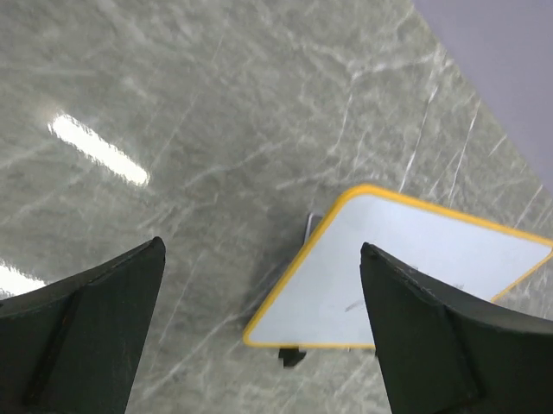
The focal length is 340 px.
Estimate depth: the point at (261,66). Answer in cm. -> Approximately 36.7 centimeters.
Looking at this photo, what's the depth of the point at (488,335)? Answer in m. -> Its depth is about 0.061 meters.
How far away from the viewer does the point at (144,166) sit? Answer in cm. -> I'd say 31.4 centimeters.
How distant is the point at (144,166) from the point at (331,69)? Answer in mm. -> About 249 millimeters apart.
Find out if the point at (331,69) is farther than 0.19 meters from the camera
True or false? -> true
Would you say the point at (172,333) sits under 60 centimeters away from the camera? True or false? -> true
